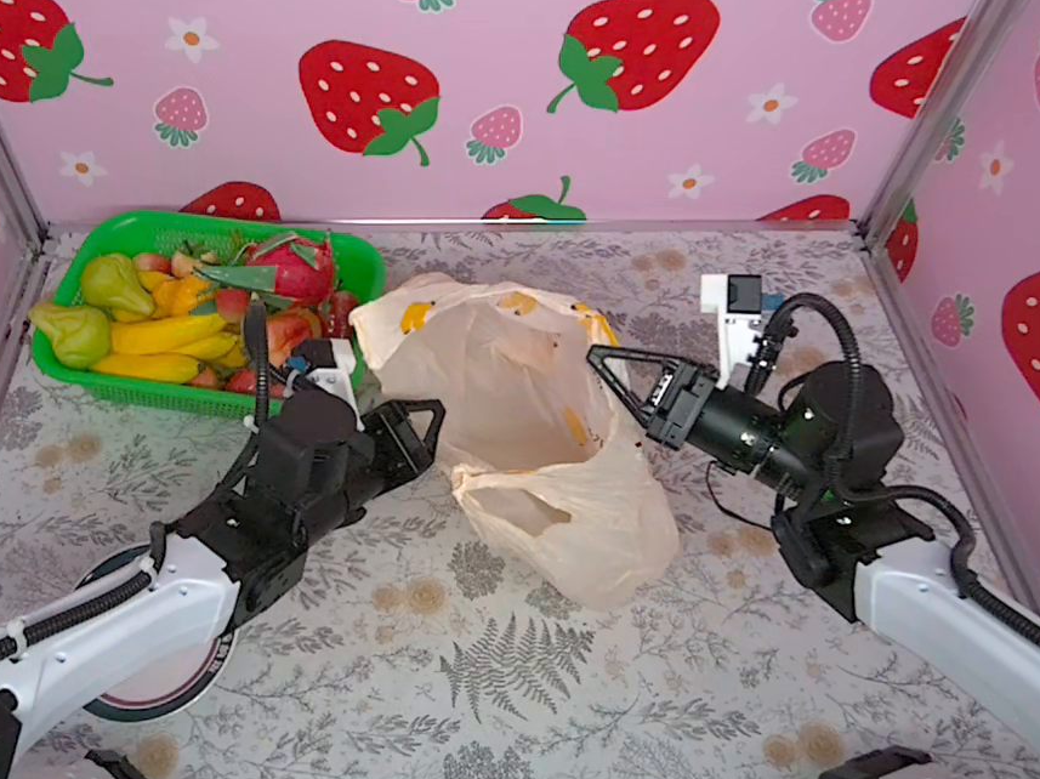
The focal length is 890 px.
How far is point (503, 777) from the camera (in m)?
0.800
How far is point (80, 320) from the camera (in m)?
0.987
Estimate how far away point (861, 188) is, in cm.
122.9
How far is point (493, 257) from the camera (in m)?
1.212
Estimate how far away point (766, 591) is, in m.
0.908
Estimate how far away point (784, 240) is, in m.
1.241
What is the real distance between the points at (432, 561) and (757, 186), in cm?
70.4
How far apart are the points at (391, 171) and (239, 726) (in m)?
0.695
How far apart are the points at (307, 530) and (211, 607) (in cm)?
10.3
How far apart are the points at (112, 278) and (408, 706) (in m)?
0.580
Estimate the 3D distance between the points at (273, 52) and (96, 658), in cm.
76.2
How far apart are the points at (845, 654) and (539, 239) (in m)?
0.623
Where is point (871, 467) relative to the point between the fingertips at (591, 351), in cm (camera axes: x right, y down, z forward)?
16.6, 7.5, -13.5
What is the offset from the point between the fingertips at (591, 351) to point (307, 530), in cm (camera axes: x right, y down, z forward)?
-23.0, 13.1, -8.4
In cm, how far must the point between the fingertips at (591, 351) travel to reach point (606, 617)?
31.3
